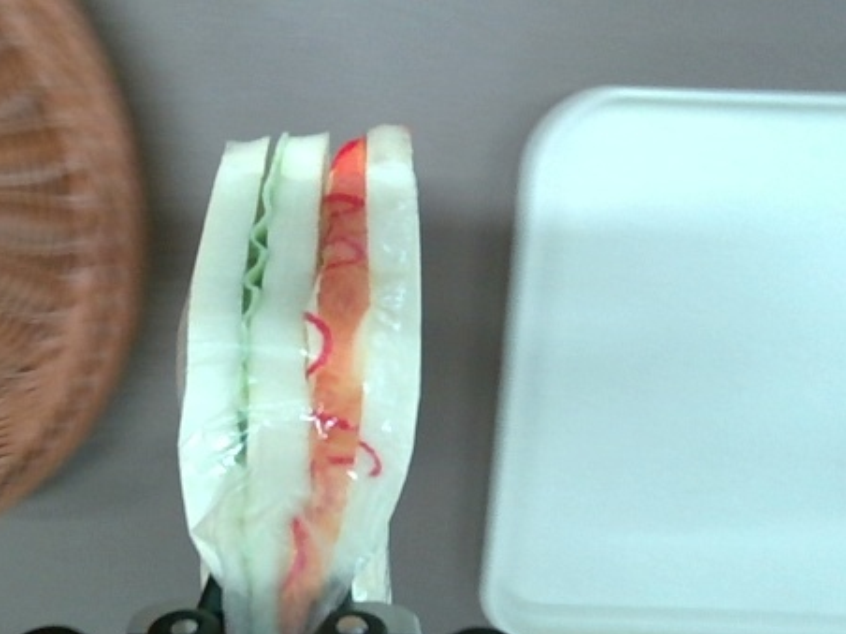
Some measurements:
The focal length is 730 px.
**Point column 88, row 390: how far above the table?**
5.7 cm

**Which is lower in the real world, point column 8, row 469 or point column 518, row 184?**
Point column 518, row 184

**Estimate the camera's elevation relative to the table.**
30.9 cm

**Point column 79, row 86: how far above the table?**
5.9 cm

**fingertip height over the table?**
17.1 cm

